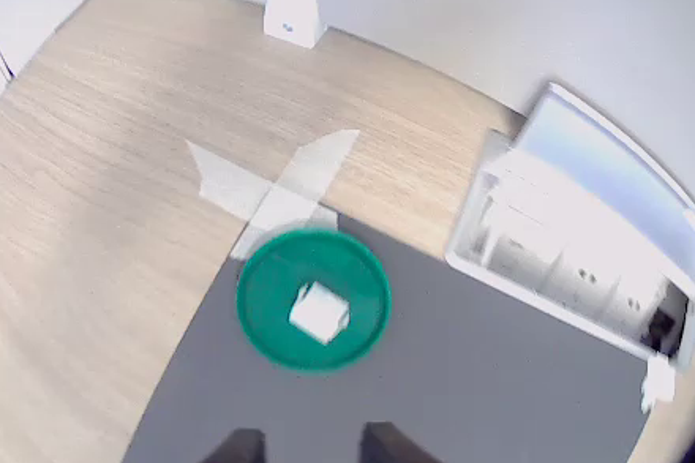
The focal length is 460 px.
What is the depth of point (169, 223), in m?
0.27
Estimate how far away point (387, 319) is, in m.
0.24
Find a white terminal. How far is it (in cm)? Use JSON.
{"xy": [319, 313], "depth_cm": 23.9}
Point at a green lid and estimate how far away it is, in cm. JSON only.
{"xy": [267, 327], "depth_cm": 24.3}
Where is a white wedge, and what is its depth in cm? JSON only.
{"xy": [291, 11], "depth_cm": 30.4}
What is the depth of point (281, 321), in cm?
24.5
